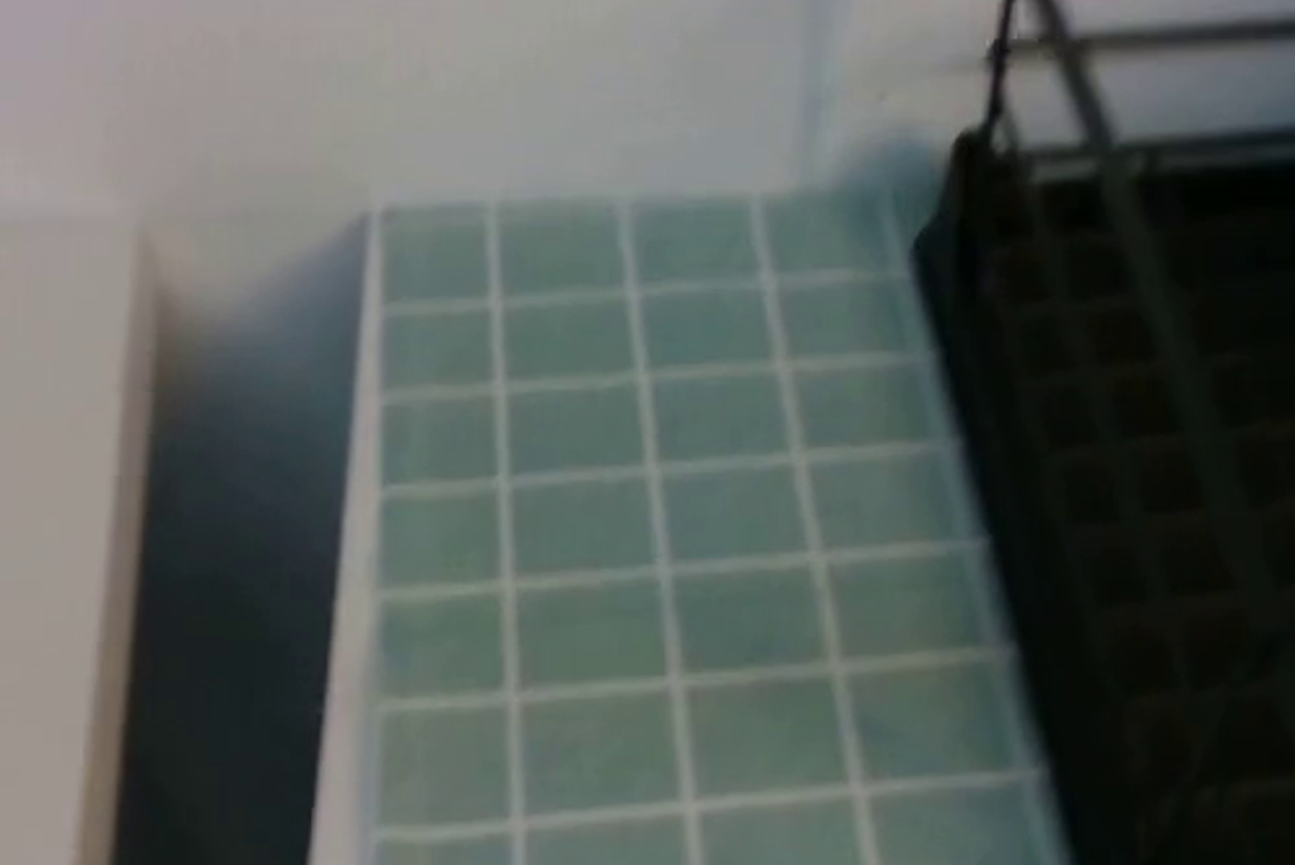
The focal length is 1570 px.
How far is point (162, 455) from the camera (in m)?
0.731
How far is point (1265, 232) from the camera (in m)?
0.629
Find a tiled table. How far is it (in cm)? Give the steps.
Pixel: (637, 629)
Endpoints: (372, 709), (1023, 709)
Size in pixels = 1023 − 372 = 651 px
Physical size ≈ 20.4 cm
Depth = focal length × physical size ÷ size in pixels = 1570 × 20.4 ÷ 651 = 49.2 cm
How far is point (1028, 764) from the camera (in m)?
0.484
